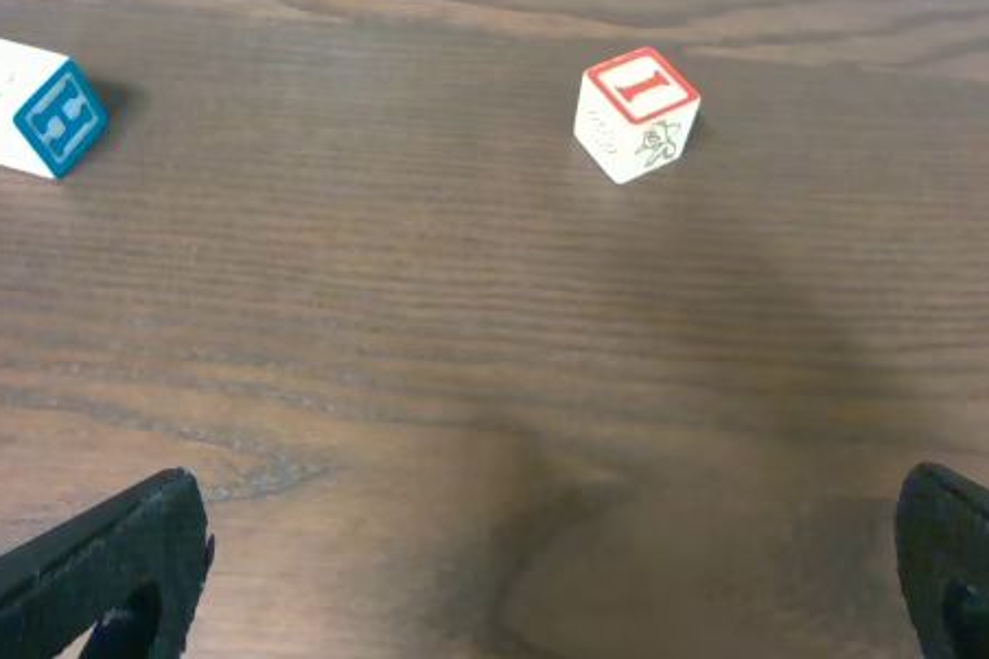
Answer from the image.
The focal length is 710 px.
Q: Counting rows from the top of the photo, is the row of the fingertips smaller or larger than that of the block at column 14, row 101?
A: Larger
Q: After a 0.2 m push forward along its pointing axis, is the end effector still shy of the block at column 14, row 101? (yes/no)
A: No
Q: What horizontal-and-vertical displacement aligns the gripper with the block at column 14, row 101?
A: Left: 0.160 m, up: 0.027 m
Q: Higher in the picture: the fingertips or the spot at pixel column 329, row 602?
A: The fingertips
